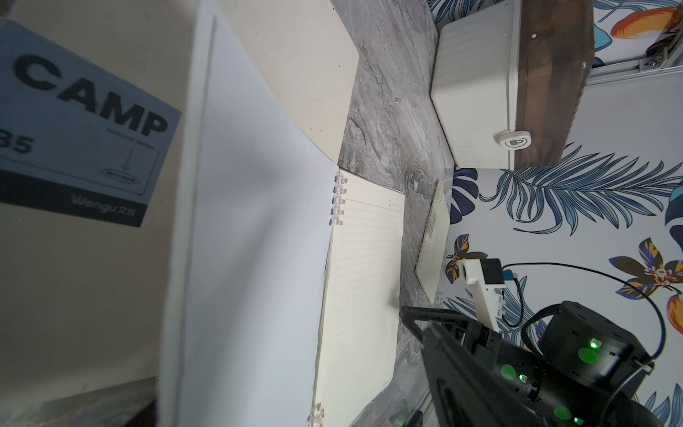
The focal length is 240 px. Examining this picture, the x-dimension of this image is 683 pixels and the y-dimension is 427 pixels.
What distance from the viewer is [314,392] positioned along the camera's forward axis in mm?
224

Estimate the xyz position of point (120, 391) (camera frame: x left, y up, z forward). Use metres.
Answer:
(0.100, -0.082, 0.110)

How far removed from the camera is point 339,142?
9.13 inches

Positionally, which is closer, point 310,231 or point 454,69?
point 310,231

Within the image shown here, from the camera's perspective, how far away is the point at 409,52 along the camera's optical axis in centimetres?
37.1

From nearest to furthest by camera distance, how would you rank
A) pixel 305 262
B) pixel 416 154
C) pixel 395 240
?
pixel 305 262, pixel 395 240, pixel 416 154

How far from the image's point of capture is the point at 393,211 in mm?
345

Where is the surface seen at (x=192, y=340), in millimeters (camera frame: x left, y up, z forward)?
(81, -73, 134)

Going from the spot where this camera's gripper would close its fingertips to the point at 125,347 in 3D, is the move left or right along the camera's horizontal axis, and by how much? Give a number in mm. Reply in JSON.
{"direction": "left", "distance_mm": 98}

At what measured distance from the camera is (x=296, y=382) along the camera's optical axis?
202 millimetres

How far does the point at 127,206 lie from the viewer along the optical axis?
0.108 metres

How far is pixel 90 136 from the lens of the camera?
0.097m

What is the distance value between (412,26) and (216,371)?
46.0cm

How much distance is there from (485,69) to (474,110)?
71 mm

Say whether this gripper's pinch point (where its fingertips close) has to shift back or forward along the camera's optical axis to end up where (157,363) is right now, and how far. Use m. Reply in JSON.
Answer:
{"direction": "forward", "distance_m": 0.026}

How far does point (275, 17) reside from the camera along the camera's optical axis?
166 mm

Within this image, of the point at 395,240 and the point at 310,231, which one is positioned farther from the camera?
the point at 395,240

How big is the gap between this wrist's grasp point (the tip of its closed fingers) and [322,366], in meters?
0.169

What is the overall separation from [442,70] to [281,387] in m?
0.516

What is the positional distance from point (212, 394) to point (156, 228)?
8.3 cm

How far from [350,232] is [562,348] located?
27.6 cm

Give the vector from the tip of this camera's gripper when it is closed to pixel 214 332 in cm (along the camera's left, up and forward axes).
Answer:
(7.4, -2.3, 4.8)

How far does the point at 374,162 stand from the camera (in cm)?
29.9

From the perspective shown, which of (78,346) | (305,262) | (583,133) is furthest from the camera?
(583,133)

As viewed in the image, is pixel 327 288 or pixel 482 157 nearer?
pixel 327 288

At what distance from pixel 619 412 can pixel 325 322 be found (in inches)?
12.55

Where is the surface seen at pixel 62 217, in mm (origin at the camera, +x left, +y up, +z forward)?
(107, -6, 93)
